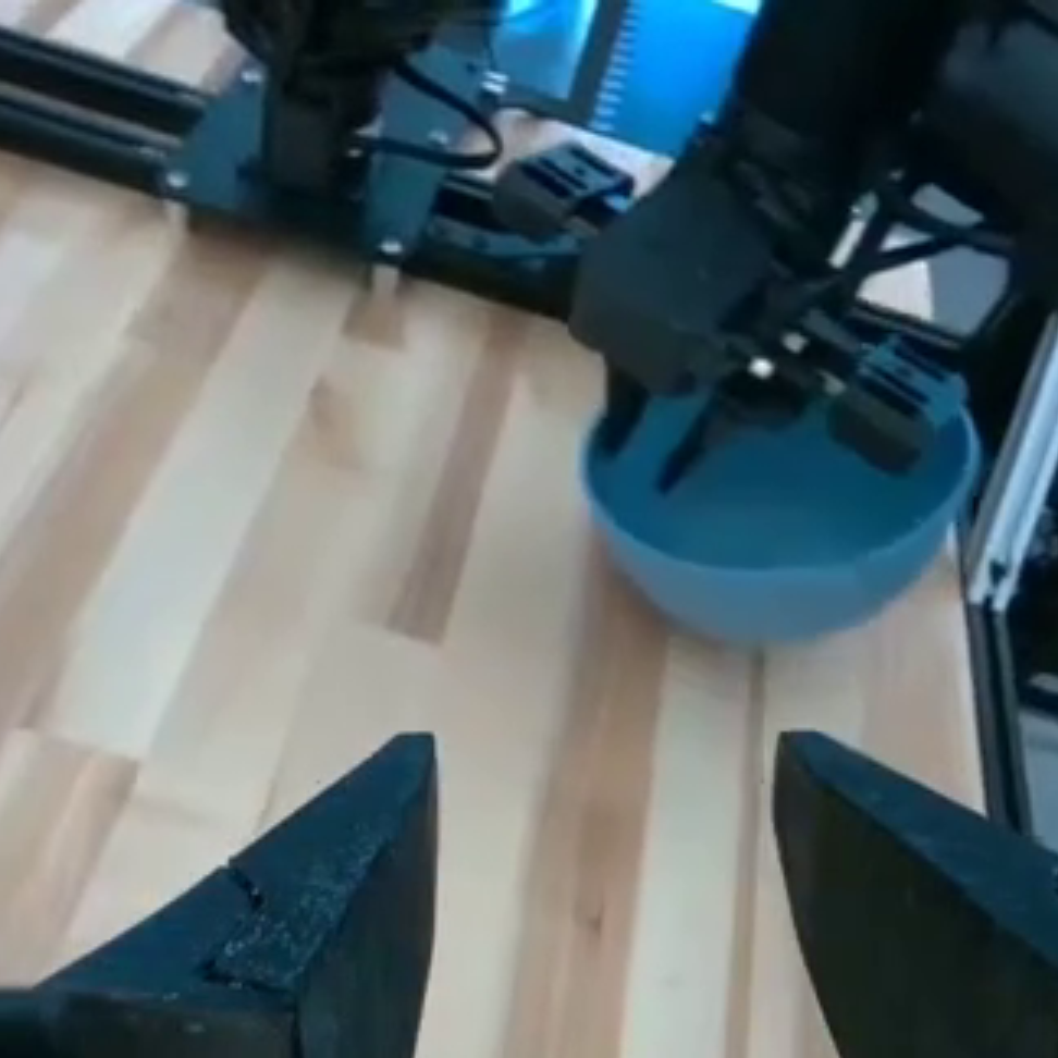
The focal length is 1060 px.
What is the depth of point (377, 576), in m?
0.428
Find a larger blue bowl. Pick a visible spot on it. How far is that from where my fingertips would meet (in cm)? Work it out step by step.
Where the fingertips would meet: pixel (611, 784), depth: about 11.0 cm
Larger blue bowl: pixel (788, 537), depth: about 45.7 cm
Ahead = object depth - fingertip depth = 45.7 - 11.0 = 34.7 cm
Right of the fingertips: about 10.9 cm
Down from the fingertips: about -4.6 cm
Total distance = sqrt(ahead^2 + right^2 + down^2) = sqrt(34.7^2 + 10.9^2 + (-4.6)^2) = 36.7 cm
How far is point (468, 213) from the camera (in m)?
0.549
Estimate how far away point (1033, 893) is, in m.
0.070
